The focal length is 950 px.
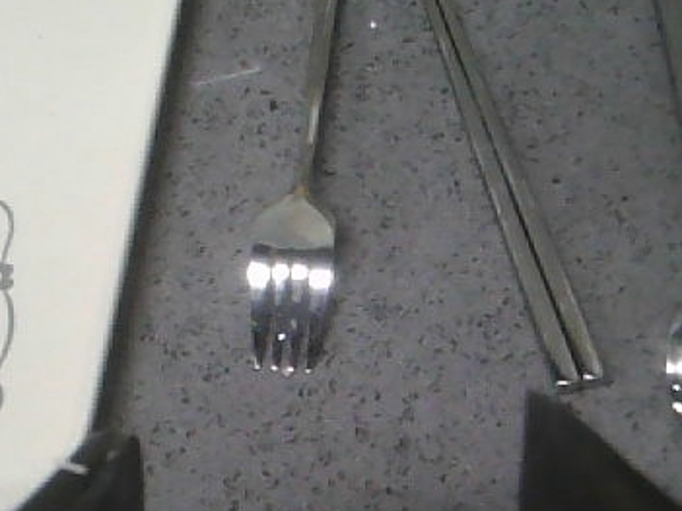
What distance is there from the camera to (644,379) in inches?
10.34

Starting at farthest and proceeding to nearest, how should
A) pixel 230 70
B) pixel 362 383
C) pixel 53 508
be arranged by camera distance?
1. pixel 230 70
2. pixel 362 383
3. pixel 53 508

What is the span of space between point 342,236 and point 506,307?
5.3 centimetres

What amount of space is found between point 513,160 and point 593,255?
0.129 feet

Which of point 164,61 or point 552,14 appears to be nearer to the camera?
point 164,61

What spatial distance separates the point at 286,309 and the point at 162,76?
8.8 centimetres

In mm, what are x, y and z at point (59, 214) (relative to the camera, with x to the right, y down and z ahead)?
(-86, -13, 291)

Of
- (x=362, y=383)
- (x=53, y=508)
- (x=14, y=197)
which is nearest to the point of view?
(x=53, y=508)

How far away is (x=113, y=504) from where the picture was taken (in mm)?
99

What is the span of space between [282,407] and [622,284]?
10.3cm

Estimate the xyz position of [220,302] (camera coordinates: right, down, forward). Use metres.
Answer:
(-0.035, 0.014, 0.277)

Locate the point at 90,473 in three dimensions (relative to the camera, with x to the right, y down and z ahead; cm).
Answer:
(-2.6, 2.2, 9.9)

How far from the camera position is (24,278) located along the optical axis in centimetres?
28.0

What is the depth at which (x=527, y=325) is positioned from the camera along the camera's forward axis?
0.890 feet

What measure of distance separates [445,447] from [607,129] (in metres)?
0.12

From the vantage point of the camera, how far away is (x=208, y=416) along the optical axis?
0.855 ft

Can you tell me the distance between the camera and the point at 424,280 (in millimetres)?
279

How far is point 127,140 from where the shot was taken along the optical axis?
0.996ft

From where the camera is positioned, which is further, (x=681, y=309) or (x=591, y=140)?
(x=591, y=140)

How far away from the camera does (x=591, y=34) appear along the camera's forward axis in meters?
0.32

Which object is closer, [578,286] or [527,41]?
[578,286]

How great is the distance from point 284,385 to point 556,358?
0.07 meters

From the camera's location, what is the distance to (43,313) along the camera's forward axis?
0.28 metres
